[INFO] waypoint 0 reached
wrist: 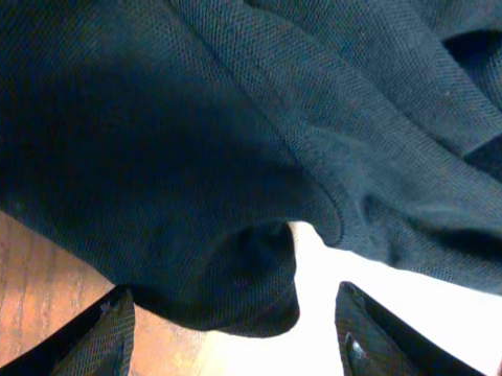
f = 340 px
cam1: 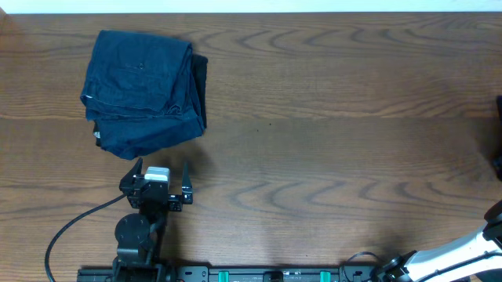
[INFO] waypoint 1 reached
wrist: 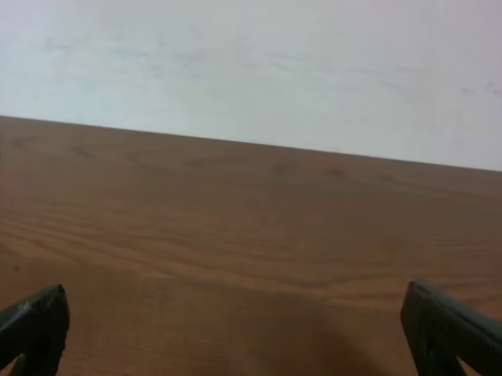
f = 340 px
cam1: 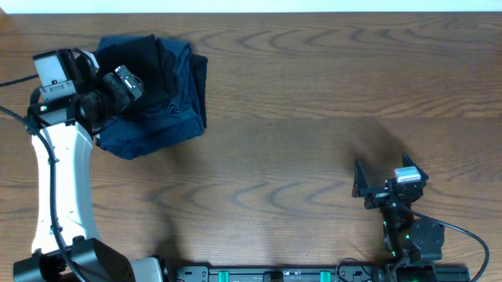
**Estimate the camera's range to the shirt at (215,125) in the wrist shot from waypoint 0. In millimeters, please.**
about 92 millimeters

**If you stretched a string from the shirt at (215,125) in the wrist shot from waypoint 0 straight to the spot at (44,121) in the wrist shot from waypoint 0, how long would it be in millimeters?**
about 45 millimeters

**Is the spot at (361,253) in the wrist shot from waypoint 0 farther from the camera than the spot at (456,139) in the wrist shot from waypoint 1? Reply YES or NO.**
NO

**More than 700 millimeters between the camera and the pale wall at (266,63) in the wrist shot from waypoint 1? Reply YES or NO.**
NO

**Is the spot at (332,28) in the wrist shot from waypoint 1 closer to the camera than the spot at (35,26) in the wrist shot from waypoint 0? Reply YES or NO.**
NO

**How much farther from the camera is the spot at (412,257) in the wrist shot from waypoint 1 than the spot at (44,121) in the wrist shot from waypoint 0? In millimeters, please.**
296 millimeters

